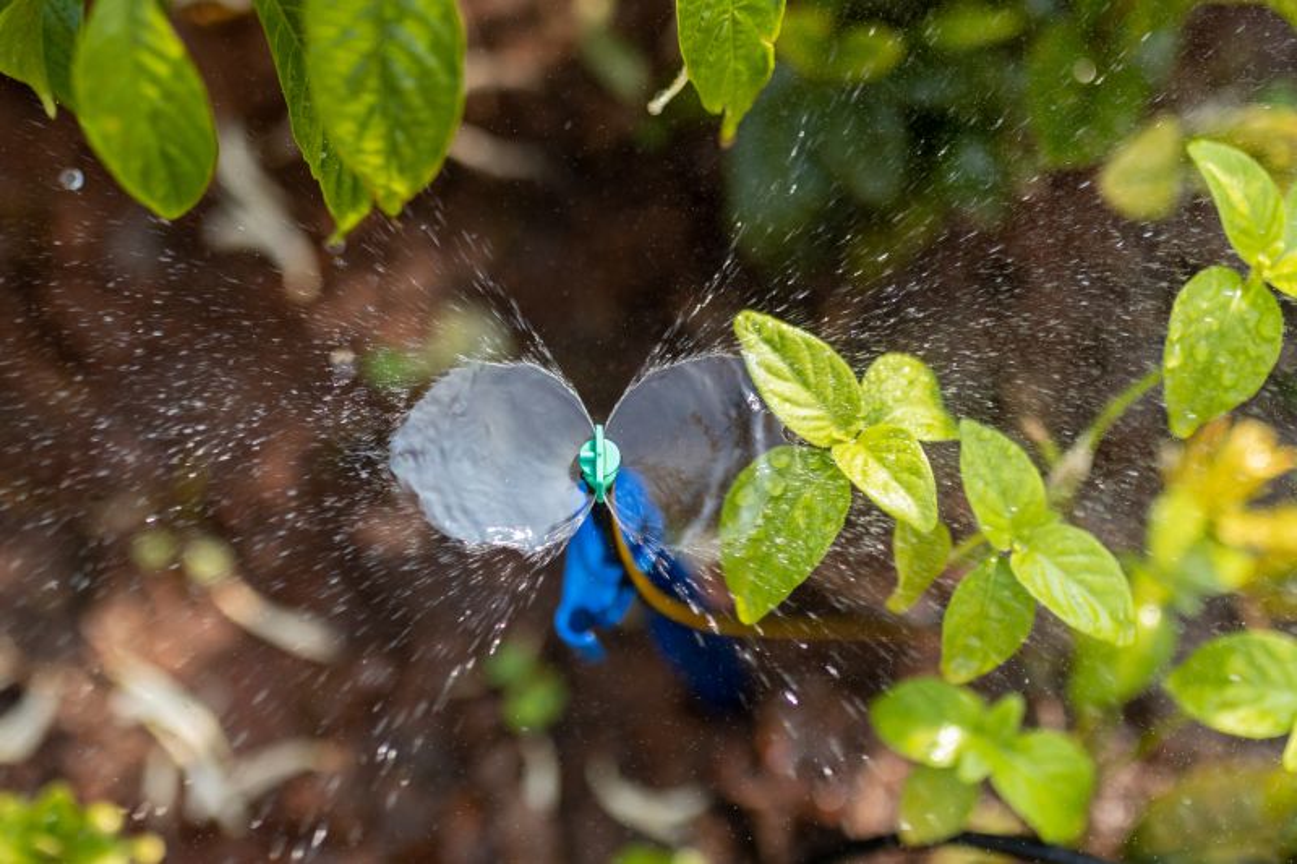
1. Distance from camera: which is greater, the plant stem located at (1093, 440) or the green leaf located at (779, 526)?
the plant stem
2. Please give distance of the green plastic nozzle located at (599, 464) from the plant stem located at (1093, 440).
134 millimetres
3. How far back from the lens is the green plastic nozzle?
400 millimetres
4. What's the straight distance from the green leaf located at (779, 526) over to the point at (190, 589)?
193 millimetres
